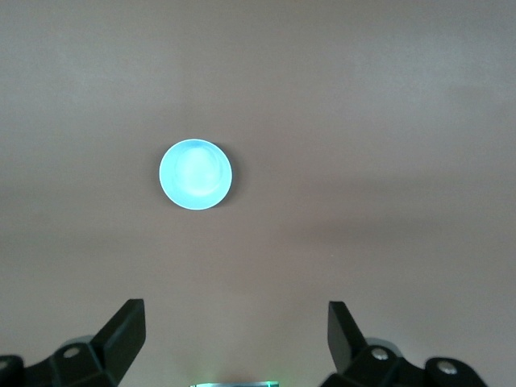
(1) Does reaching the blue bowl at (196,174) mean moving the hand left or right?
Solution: left
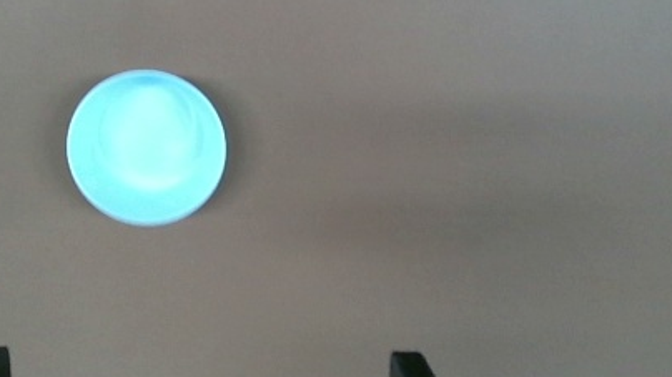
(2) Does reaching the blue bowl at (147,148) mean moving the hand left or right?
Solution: left
